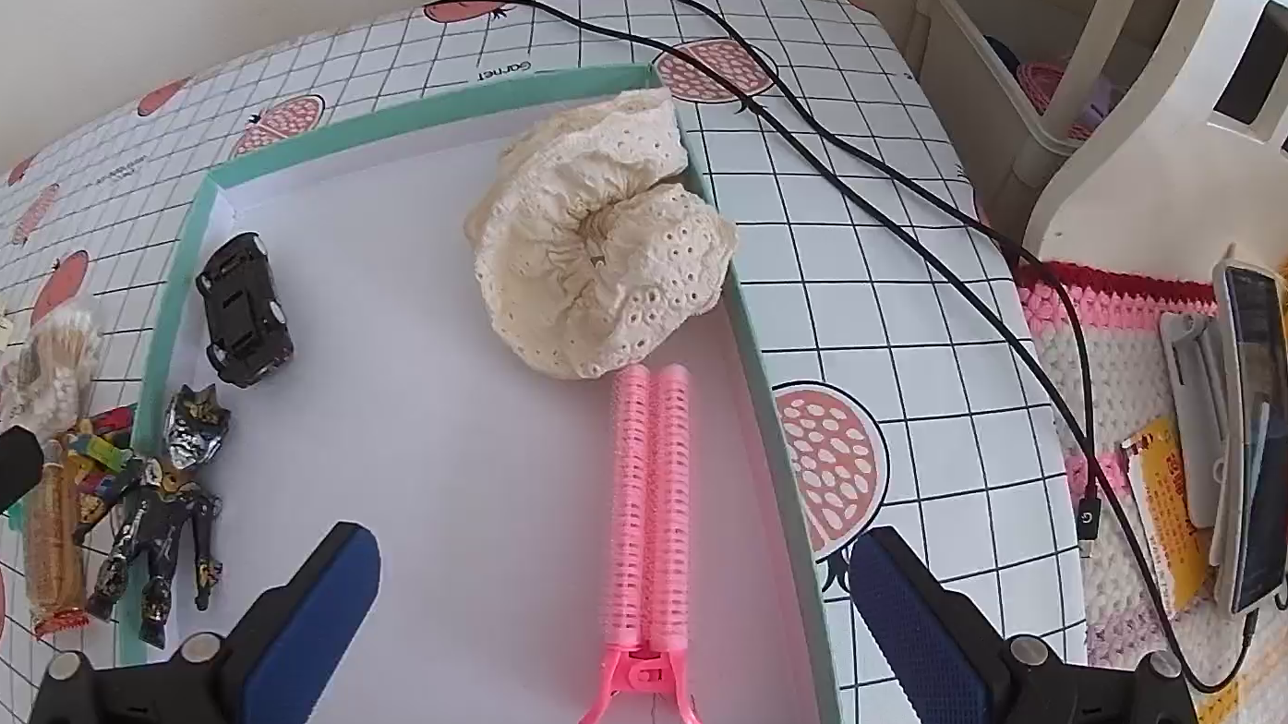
(1) To bring the black toy car at pixel (x=247, y=324) horizontally closer to the cream scrunchie at pixel (x=560, y=258), is moving it leftward in the image the wrong way?
(A) no
(B) yes
Solution: (B)
(2) To shift the view from the cream scrunchie at pixel (x=560, y=258) toward the black toy car at pixel (x=247, y=324), should the camera pan right or left?
(A) right
(B) left
Solution: (B)
(3) Assuming x increases rightward, does the teal-rimmed white box at pixel (x=247, y=191) have a smaller x-coordinate than the image's centre pixel?
(A) yes
(B) no
Solution: (A)
